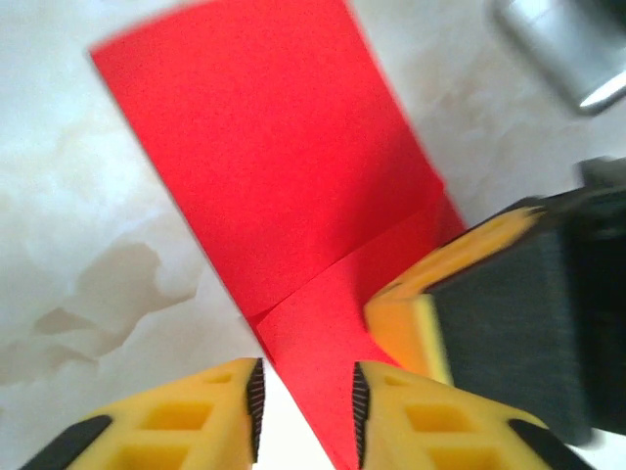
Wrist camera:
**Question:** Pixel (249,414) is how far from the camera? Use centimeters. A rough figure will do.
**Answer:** approx. 8 cm

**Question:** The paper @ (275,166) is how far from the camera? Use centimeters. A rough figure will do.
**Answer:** approx. 14 cm

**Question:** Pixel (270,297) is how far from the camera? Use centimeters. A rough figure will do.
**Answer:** approx. 14 cm

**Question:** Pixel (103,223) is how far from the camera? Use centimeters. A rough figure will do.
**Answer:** approx. 12 cm

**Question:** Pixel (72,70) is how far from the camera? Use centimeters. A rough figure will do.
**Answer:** approx. 12 cm

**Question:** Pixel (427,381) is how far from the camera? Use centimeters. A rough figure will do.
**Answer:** approx. 8 cm

